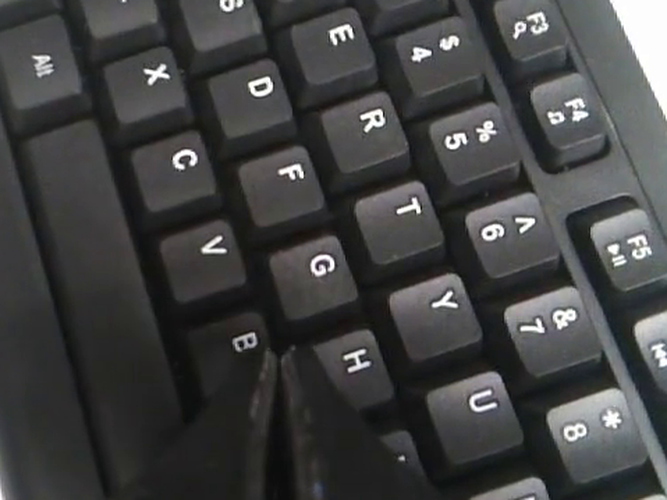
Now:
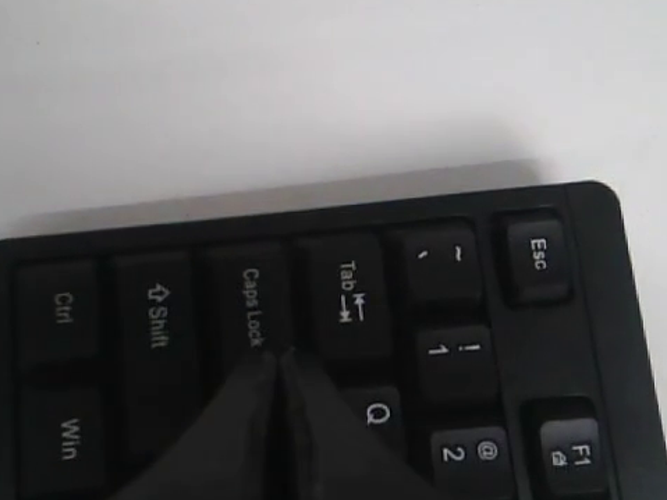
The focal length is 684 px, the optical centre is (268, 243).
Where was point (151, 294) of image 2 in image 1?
out of view
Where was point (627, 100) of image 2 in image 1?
out of view
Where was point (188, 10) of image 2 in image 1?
out of view
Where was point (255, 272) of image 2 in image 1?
out of view
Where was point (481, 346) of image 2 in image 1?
out of view
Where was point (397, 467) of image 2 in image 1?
on the gripper
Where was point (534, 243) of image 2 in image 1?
out of view
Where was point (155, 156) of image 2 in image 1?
out of view
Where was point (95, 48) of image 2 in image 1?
out of view
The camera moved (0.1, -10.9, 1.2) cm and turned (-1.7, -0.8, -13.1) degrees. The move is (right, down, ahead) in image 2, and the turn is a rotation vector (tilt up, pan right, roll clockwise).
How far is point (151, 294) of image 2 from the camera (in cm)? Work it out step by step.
Match in image 1: out of view, so can't triangulate
Estimated depth ≈ 13.5 cm
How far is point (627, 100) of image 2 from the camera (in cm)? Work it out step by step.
Match in image 1: out of view, so can't triangulate
Estimated depth ≈ 16.2 cm
